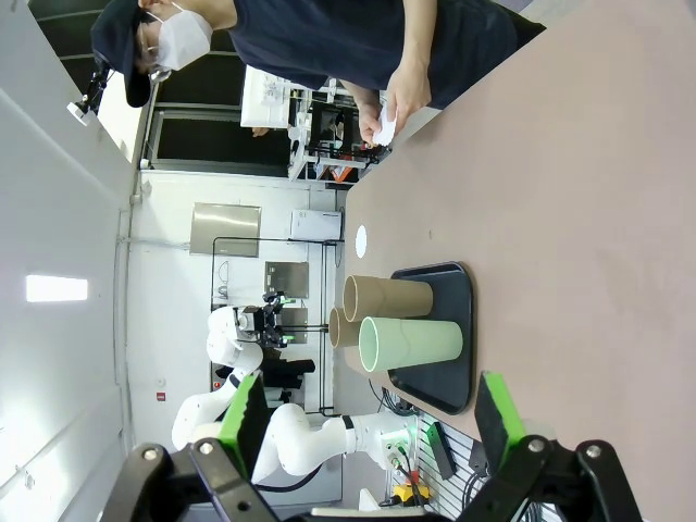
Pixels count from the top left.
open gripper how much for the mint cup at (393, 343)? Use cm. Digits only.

7.3

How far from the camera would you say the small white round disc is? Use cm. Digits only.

116.0

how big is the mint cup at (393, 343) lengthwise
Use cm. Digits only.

17.4

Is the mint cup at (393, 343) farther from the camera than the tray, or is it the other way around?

tray

